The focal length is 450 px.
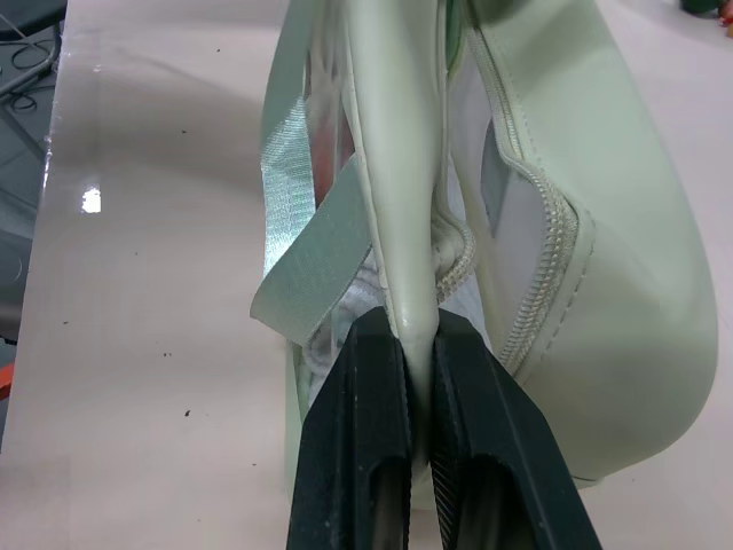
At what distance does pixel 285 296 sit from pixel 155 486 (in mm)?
107

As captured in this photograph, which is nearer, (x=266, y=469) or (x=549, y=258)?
(x=549, y=258)

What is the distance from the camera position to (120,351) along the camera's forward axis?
0.689 ft

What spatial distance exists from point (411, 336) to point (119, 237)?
0.713ft

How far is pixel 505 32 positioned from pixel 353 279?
87 mm

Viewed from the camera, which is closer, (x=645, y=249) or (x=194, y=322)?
(x=645, y=249)

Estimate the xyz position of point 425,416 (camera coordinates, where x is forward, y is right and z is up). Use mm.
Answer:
(77, 11, -24)

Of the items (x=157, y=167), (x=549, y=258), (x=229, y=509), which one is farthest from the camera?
(x=157, y=167)

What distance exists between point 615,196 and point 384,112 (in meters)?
0.057

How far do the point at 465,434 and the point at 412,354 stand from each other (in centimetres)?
1.8

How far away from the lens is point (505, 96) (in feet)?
0.399

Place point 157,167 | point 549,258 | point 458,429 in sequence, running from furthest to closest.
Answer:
point 157,167, point 549,258, point 458,429

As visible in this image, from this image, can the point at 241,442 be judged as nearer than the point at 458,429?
No

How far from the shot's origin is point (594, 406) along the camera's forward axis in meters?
0.094

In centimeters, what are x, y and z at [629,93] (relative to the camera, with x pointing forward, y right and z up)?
(11.9, 7.2, 4.8)

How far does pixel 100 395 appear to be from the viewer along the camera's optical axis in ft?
0.650

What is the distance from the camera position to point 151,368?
0.683 feet

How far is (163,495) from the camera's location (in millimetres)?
182

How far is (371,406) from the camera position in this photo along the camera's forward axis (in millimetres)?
64

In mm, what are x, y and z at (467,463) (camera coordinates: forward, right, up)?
(60, 14, -25)

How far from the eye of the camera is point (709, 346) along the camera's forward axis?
8.7 centimetres

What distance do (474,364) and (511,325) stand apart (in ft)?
0.072

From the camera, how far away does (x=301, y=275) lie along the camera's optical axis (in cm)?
13.3
